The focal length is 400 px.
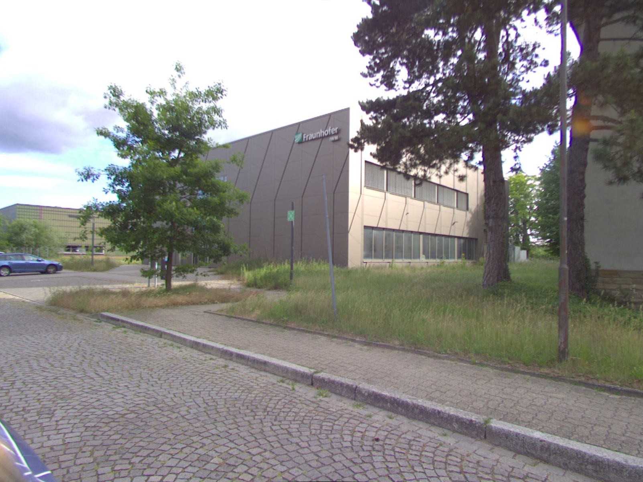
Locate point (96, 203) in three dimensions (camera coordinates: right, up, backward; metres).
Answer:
(-6.77, 1.11, -12.21)

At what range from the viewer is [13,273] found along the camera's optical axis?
26.7m

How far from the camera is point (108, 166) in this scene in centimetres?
1156

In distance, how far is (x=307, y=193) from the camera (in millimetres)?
26118

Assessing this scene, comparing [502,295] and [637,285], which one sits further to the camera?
[637,285]

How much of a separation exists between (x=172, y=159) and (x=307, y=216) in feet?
44.5

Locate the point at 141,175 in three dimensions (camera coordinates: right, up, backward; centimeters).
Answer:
(-586, 207, -1318)

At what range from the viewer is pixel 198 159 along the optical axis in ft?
43.2

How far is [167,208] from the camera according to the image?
34.7ft

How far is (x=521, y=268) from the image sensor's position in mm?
28051

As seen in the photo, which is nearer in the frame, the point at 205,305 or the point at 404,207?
the point at 205,305

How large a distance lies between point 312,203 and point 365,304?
1847 centimetres

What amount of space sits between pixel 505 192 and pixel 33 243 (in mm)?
76049

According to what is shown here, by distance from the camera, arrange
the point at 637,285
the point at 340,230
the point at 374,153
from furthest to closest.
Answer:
the point at 340,230 → the point at 637,285 → the point at 374,153

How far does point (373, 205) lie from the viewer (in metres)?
25.5

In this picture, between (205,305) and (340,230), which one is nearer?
(205,305)

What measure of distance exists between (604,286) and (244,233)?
2258 centimetres

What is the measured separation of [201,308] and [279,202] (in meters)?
18.0

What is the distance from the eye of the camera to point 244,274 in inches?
832

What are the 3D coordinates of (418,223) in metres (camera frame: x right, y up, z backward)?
(7.31, 1.32, -30.22)

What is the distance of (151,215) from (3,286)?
1380 cm

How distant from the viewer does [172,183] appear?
13329 mm

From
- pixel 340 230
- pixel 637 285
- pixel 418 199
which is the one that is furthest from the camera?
pixel 418 199
